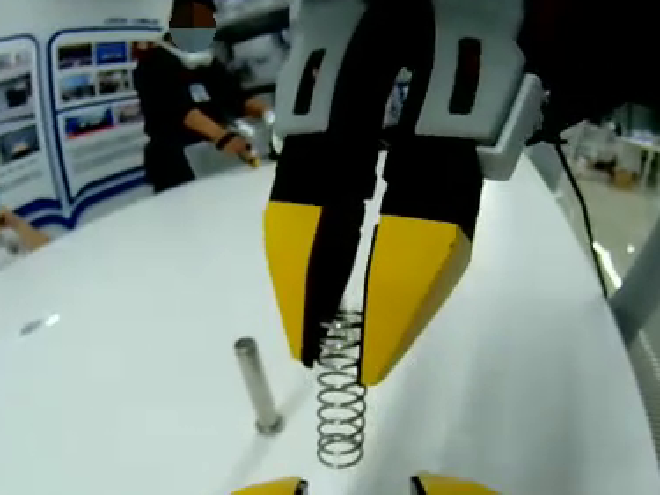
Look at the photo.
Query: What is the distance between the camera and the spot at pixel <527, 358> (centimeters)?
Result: About 21.5cm.
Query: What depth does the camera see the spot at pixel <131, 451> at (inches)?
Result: Around 6.9in.
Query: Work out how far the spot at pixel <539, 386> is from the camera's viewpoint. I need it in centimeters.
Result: 18.8cm.
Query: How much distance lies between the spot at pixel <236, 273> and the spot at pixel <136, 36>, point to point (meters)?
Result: My estimate is 2.599m.
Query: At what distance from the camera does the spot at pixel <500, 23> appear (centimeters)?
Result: Its depth is about 8.3cm.
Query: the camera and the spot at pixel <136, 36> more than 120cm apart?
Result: Yep
